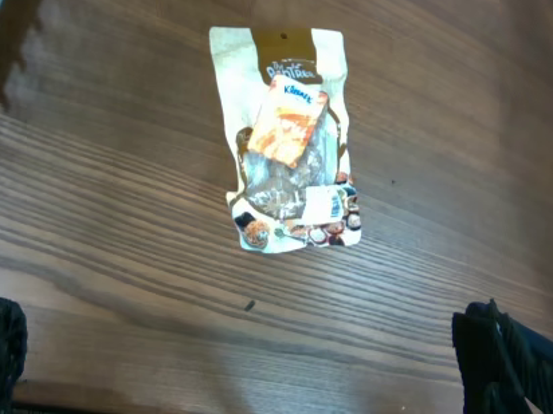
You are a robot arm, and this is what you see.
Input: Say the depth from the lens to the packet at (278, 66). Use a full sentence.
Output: The depth of the packet at (278, 66) is 425 mm.
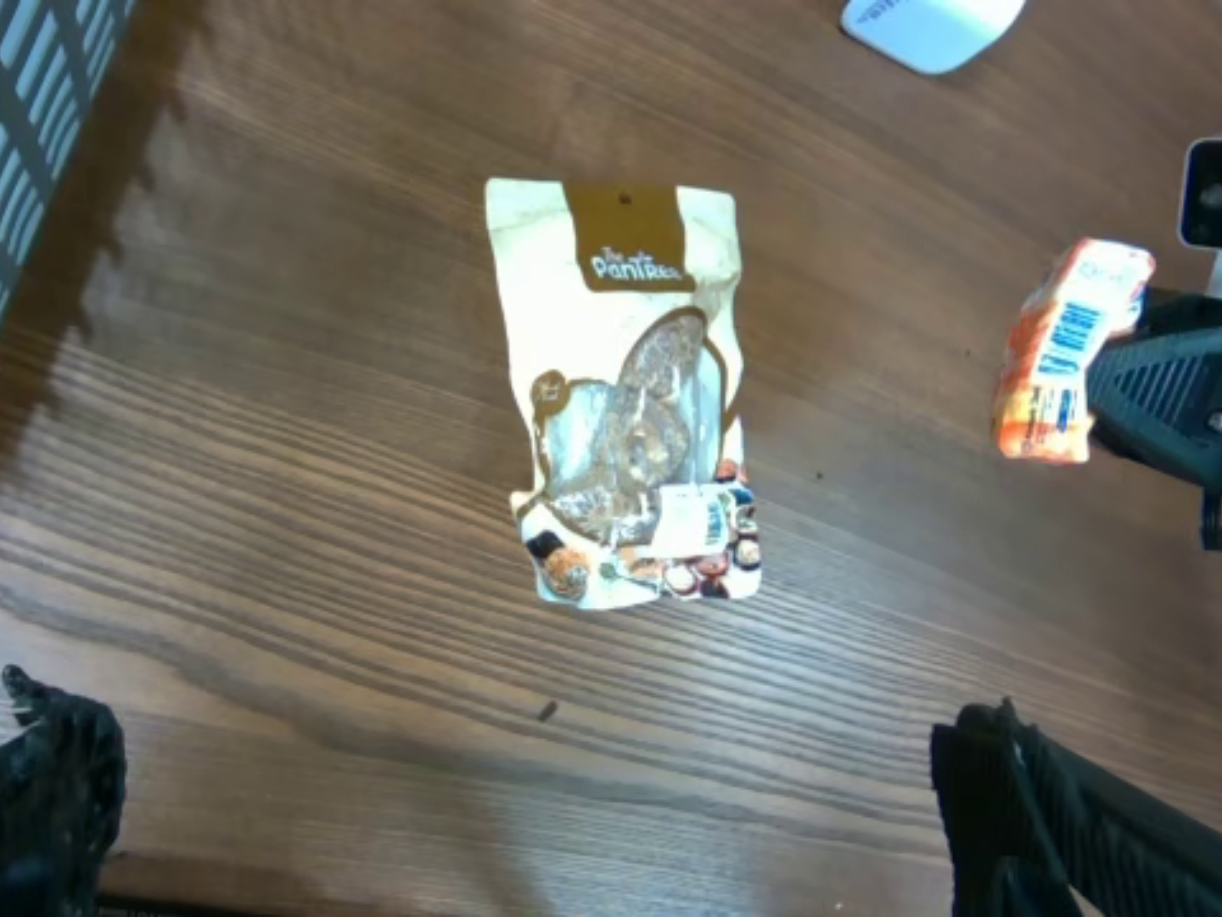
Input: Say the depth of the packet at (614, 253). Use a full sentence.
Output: The depth of the packet at (614, 253) is 429 mm.
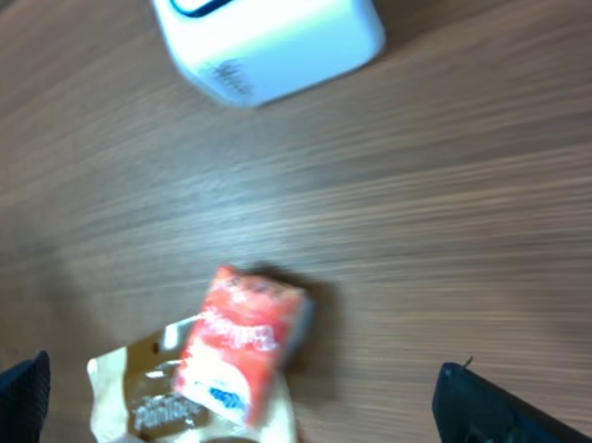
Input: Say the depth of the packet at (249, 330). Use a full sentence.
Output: The depth of the packet at (249, 330) is 204 mm.
